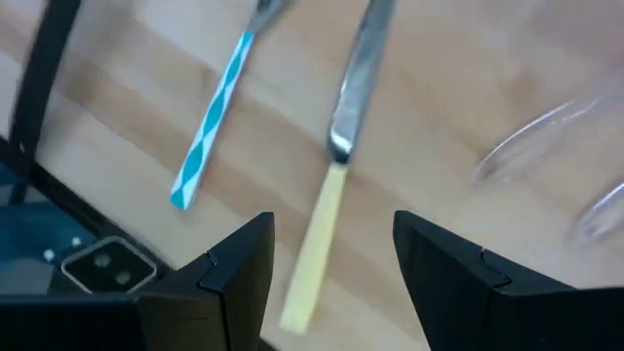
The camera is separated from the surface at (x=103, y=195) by 9.5 inches.
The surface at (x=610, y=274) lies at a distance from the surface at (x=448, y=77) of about 5.3 inches.
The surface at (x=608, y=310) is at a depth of 1.5 inches.
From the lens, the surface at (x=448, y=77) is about 6.6 inches away.
